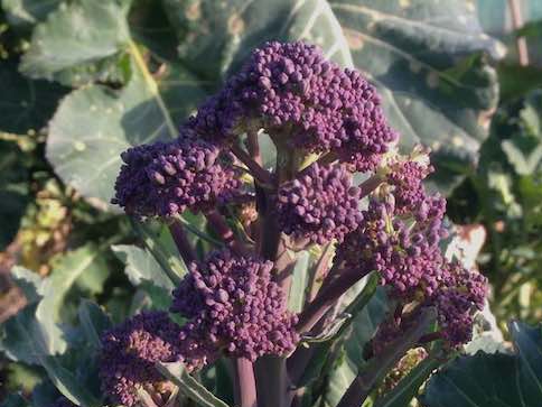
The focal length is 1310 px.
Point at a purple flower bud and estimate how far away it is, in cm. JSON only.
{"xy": [235, 308], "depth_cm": 42.0}
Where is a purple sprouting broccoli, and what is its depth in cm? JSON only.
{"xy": [299, 107], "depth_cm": 43.4}
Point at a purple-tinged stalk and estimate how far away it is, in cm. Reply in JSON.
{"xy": [376, 373], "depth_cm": 46.1}
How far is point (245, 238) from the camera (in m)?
0.466
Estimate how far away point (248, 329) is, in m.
0.418
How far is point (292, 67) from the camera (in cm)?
43.6
